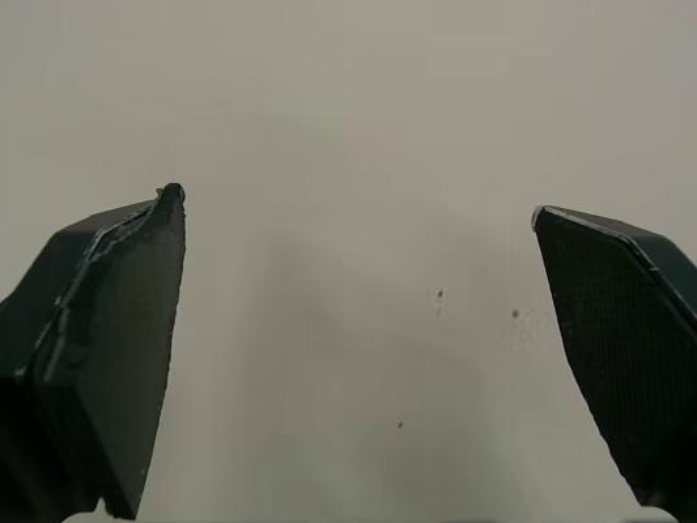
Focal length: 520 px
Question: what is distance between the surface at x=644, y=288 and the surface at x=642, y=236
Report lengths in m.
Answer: around 0.009 m

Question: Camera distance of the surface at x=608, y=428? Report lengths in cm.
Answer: around 7.7 cm

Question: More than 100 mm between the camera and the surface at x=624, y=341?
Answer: no

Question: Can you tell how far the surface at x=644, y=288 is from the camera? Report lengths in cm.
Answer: around 6.8 cm

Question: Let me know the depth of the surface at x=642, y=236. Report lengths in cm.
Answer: around 7.3 cm

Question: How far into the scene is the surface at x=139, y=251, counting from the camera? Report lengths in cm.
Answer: around 7.2 cm

